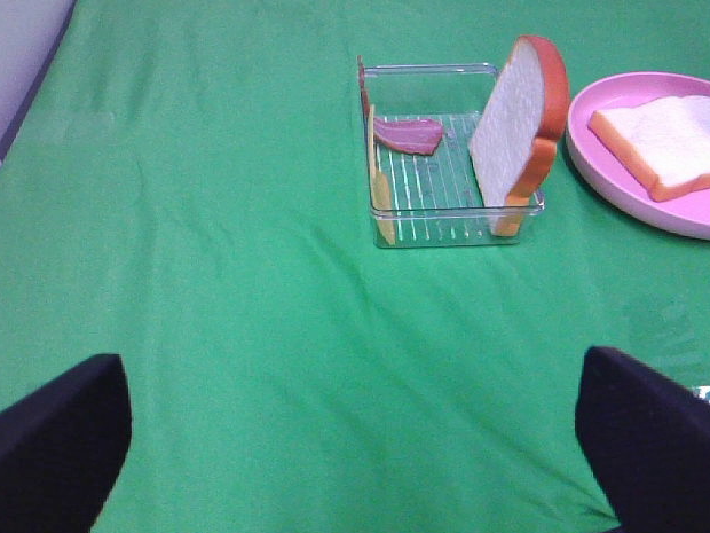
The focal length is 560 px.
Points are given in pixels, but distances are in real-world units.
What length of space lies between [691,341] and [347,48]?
453 mm

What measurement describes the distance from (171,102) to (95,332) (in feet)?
0.885

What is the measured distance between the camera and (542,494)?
13.78 inches

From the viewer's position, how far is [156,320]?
0.418 m

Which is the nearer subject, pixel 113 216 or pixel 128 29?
pixel 113 216

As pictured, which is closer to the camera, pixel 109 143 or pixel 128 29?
pixel 109 143

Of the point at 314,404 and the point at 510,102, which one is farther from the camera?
the point at 510,102

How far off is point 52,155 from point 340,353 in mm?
338

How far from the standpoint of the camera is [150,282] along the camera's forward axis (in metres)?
0.439

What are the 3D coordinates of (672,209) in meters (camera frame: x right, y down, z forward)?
(0.270, -0.049, 0.484)

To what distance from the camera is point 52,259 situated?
450 mm

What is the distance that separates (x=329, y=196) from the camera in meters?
0.498

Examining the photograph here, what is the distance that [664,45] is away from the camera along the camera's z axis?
25.61 inches

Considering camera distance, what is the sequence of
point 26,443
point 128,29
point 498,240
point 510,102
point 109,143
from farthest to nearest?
1. point 128,29
2. point 109,143
3. point 498,240
4. point 510,102
5. point 26,443

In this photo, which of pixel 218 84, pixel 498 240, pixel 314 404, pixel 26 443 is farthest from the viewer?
pixel 218 84

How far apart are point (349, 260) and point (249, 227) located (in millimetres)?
92

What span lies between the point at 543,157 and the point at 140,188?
338 millimetres

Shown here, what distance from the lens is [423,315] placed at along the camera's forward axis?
42.5 cm

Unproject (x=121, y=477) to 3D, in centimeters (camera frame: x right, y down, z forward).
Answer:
(-14.1, 12.8, 35.2)

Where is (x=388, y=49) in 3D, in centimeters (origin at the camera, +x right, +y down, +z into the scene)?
(3.9, -24.8, 64.0)

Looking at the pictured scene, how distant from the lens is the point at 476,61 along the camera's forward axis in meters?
0.629

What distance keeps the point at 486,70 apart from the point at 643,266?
0.232m

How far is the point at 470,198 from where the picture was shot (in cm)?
49.7
